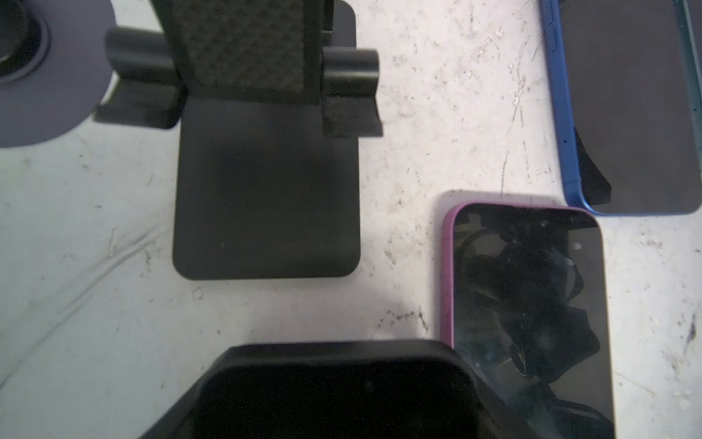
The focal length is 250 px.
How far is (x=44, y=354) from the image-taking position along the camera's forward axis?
88mm

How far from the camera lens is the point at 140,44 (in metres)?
0.060

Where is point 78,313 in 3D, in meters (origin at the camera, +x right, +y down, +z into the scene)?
(-0.102, 0.033, 0.091)

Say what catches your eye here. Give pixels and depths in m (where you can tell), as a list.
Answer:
- black phone (338, 400)
- black stand (265, 183): 0.100 m

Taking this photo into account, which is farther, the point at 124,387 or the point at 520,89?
the point at 520,89

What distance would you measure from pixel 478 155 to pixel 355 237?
73mm

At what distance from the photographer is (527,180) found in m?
0.128

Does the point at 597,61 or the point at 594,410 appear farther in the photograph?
the point at 597,61

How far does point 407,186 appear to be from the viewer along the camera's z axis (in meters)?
0.117

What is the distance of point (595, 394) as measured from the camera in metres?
0.112

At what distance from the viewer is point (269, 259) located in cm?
9.7

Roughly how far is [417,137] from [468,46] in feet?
0.178

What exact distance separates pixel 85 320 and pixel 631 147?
0.250m

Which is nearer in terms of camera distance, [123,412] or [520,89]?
[123,412]

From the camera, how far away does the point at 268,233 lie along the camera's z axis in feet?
0.322

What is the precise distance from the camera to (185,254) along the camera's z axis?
92 mm

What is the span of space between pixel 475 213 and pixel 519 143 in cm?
4.8

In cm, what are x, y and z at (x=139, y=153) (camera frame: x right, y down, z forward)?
(-8.6, -2.5, 10.0)
